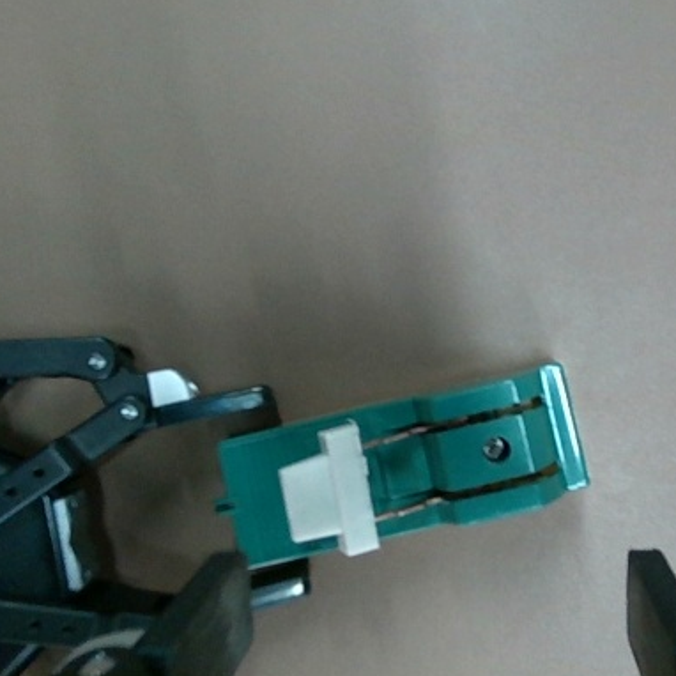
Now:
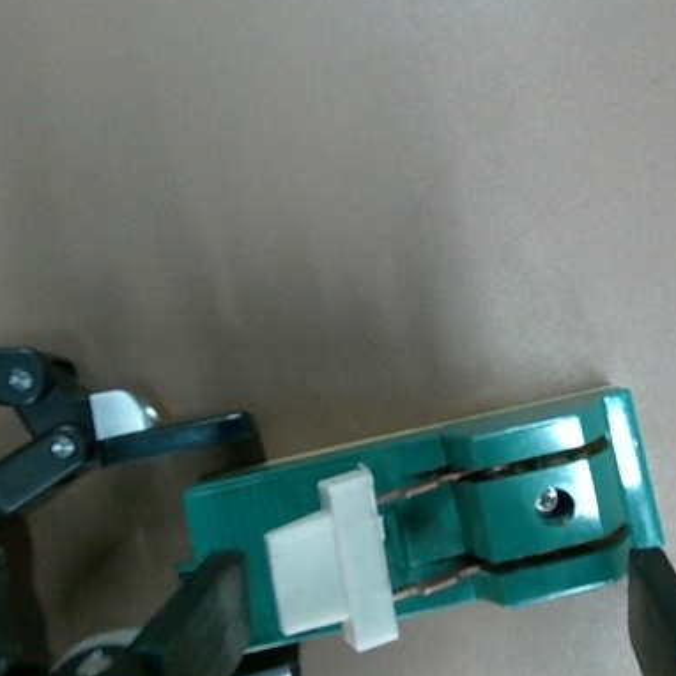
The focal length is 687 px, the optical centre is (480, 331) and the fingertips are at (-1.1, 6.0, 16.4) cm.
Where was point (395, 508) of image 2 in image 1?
[377, 453]
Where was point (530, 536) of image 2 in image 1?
[478, 472]
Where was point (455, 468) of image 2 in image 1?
[423, 423]
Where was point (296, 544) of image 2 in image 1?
[302, 475]
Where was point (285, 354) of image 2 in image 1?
[296, 338]
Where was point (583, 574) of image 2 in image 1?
[516, 501]
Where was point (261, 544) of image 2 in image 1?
[276, 478]
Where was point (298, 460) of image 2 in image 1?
[305, 421]
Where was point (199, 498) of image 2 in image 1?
[230, 448]
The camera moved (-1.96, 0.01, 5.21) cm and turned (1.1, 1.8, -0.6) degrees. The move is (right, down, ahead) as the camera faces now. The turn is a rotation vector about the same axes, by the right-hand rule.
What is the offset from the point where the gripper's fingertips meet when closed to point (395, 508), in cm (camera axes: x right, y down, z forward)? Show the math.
Match in image 1: (377, 453)
Lens distortion: small
Without the rotation = (377, 453) rotated by (-1.1, -1.8, 0.6) degrees = (353, 466)
Disparity in x = 353 - 395 = -42 px
Pixels from centre = 353 - 480 = -127 px
Depth = (focal length · move right - pixels from centre · move ahead) / disparity = (687 · (-1.96) - (-127) · 5.21) / (-42) = (-1346.52 - (-661.67)) / (-42) = -684.85 / (-42) = 16.3 cm
Right of the camera = (x - centre x) · depth / focal length = (395 - 480) · 16.3 / 687 = -2.0 cm
Down from the camera = (y - centre y) · depth / focal length = (508 - 331) · 16.3 / 687 = 4.2 cm
From the fingertips = (right, down, depth) - fingertips = (-2.0, 4.2, 16.3) - (-1.1, 6.0, 16.4) = (-0.9, -1.8, -0.1) cm
Between the fingers? maybe
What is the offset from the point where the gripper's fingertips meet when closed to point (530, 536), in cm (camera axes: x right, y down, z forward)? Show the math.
Match in image 1: (478, 472)
Lens distortion: small
Without the rotation = (478, 472) rotated by (-1.1, -1.8, 0.6) degrees = (455, 486)
Disparity in x = 455 - 530 = -75 px
Pixels from centre = 455 - 480 = -25 px
Depth = (focal length · move right - pixels from centre · move ahead) / disparity = (687 · (-1.96) - (-25) · 5.21) / (-75) = (-1346.52 - (-130.25)) / (-75) = -1216.27 / (-75) = 16.2 cm
Right of the camera = (x - centre x) · depth / focal length = (530 - 480) · 16.2 / 687 = 1.2 cm
Down from the camera = (y - centre y) · depth / focal length = (536 - 331) · 16.2 / 687 = 4.8 cm
From the fingertips = (right, down, depth) - fingertips = (1.2, 4.8, 16.2) - (-1.1, 6.0, 16.4) = (2.3, -1.2, -0.2) cm
Between the fingers? maybe
